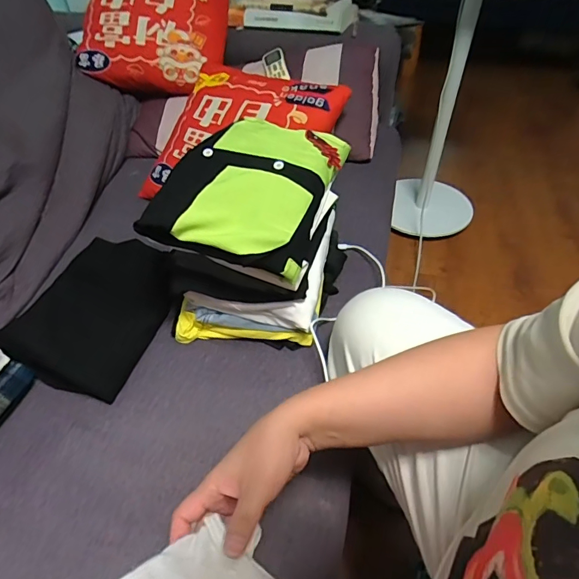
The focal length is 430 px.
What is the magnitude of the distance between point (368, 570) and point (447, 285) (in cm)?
80.7

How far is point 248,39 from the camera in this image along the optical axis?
1.026 metres

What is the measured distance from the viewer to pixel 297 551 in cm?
50.2

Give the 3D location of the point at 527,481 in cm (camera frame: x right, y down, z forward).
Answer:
(15.0, 12.1, 27.8)

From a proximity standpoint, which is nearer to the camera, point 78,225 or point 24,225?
point 24,225

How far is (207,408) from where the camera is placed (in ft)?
2.022

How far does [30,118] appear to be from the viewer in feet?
2.739

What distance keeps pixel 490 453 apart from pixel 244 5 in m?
1.099

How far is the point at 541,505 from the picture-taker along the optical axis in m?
0.254

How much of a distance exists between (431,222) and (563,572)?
133.8 centimetres

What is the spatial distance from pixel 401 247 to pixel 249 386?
3.071ft

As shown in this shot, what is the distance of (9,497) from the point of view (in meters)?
0.537

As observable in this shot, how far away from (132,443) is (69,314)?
0.709 ft

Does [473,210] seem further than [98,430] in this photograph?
Yes

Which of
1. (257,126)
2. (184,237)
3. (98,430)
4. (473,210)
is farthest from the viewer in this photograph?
(473,210)

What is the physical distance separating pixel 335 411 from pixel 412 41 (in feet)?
4.145

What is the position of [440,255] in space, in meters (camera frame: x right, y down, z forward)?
(0.489, -0.113, 1.403)

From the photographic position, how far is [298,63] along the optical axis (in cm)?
99.6

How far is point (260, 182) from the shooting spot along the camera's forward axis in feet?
1.870

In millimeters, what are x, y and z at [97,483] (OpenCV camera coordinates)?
(-248, 250, 560)

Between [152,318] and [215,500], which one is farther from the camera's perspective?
[152,318]

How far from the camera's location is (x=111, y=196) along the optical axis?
937 mm

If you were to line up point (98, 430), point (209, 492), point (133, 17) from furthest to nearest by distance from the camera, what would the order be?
point (133, 17)
point (98, 430)
point (209, 492)
